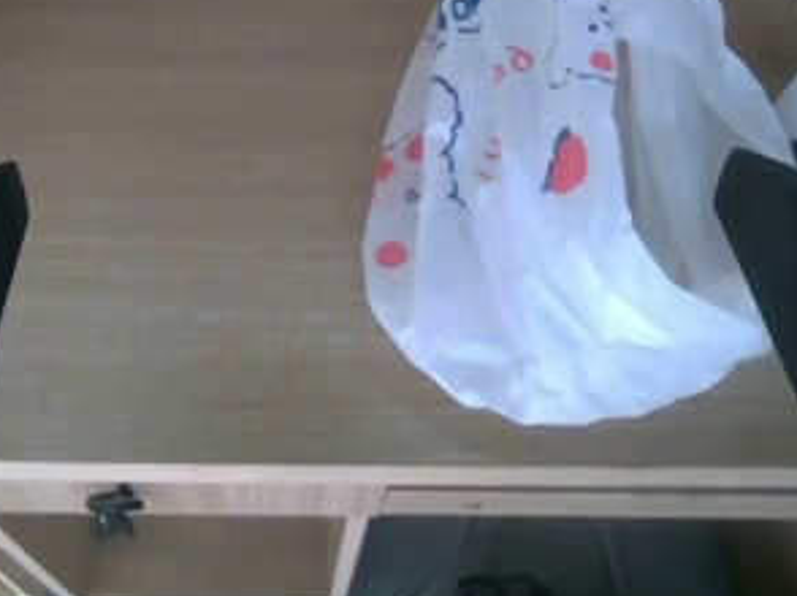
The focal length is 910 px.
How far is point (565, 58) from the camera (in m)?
0.405
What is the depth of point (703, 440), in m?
0.455
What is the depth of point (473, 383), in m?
0.433
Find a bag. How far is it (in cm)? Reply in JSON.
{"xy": [570, 128], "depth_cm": 38.8}
